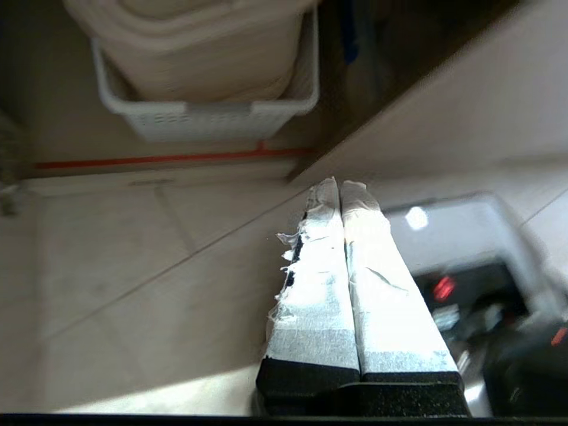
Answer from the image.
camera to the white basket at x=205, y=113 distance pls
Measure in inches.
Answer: About 18.9 inches.
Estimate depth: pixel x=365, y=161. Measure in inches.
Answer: About 22.1 inches.
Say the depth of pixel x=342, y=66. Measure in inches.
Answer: About 22.0 inches.
